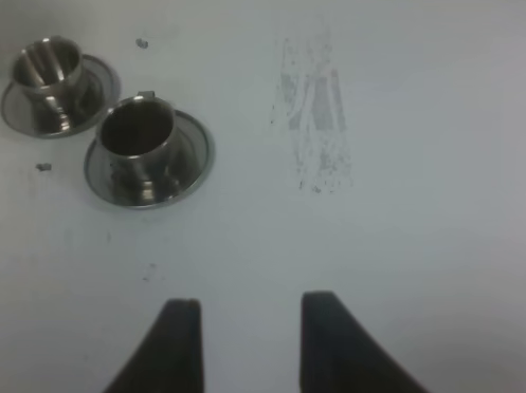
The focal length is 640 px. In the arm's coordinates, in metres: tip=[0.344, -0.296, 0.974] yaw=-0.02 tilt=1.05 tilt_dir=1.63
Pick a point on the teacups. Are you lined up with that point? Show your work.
Teacups: pixel (49, 75)
Going straight down, the gripper lands: below the image
Gap right in the image ≈ -0.176 m
Gap up in the image ≈ 0.329 m
Image right, in the arm's axes = (cos(yaw), sin(yaw)) = (cos(-0.02), sin(-0.02)) = (1.000, -0.020)
Image up, in the arm's axes = (-sin(yaw), cos(yaw)) = (0.020, 1.000)
Move = gap right · image right + gap up · image up = -0.176 · (1.000, -0.020) + 0.329 · (0.020, 1.000) = (-0.169, 0.333) m
Goal = tip + move = (0.344, -0.296) + (-0.169, 0.333) = (0.175, 0.037) m
Distance to move = √((-0.169)² + 0.333²) = 0.373 m
Lined up (within 0.02 m)? 0.373 ≥ 0.02, so no
